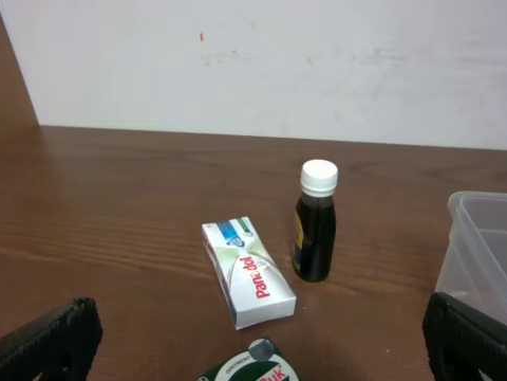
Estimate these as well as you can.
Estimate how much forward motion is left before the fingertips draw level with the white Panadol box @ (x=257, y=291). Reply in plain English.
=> 14.2 cm more.
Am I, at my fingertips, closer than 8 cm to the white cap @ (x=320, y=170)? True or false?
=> false
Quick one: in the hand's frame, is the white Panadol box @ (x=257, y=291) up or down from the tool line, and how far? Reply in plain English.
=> Go 12.1 cm down.
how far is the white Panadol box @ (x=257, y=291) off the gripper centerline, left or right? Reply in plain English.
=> Just about 0.3 cm right.
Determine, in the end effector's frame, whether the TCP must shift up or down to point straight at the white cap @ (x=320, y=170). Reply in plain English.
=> Move the gripper down.
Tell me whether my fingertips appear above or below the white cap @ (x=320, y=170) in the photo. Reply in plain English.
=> The fingertips appear below the white cap @ (x=320, y=170) in the photo.
